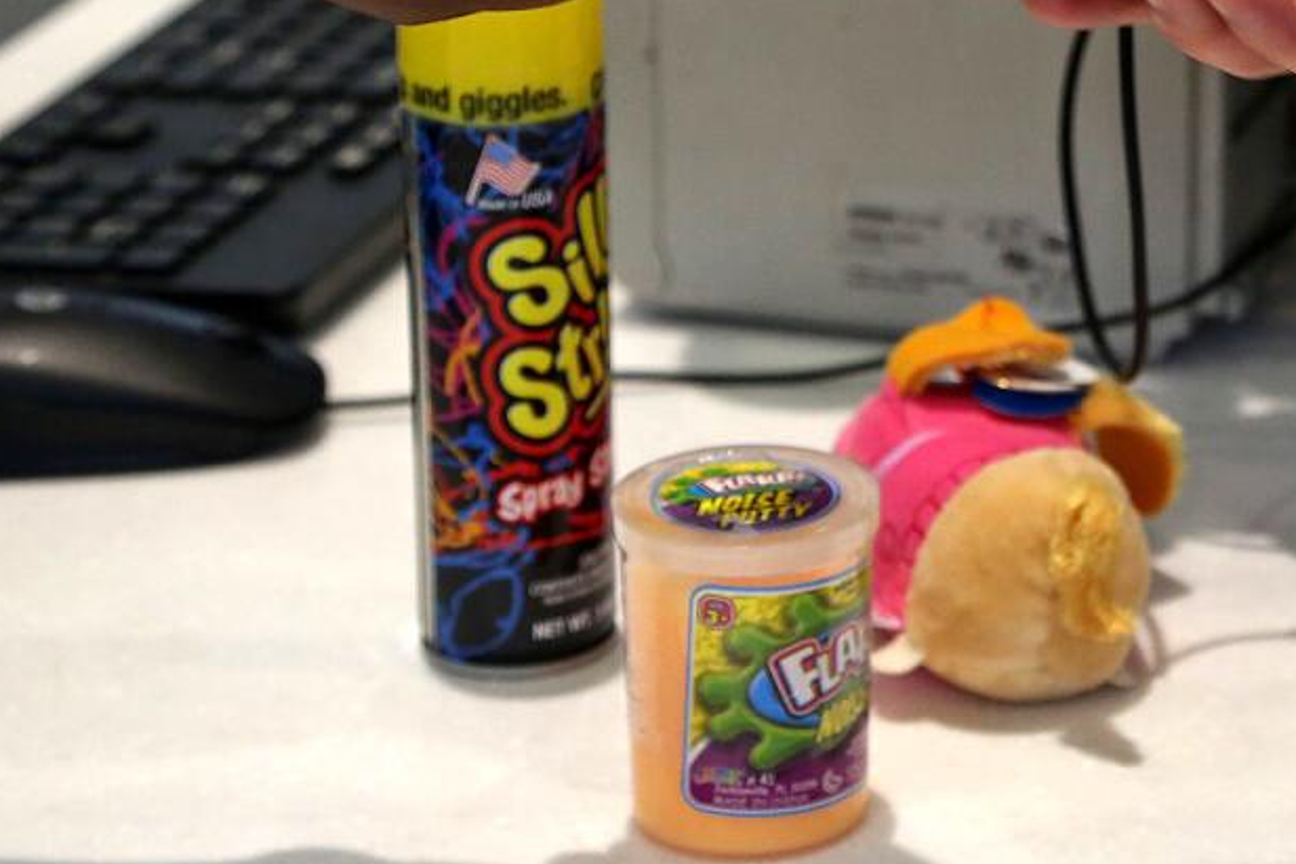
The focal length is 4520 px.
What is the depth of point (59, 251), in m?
1.223
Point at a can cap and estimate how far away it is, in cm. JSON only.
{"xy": [745, 509], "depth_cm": 96.7}
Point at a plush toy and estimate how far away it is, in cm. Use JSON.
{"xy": [1010, 507], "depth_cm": 102.5}
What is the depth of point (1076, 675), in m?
1.039
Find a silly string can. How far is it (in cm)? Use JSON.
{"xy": [512, 333], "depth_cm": 101.6}
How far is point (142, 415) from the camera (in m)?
1.141
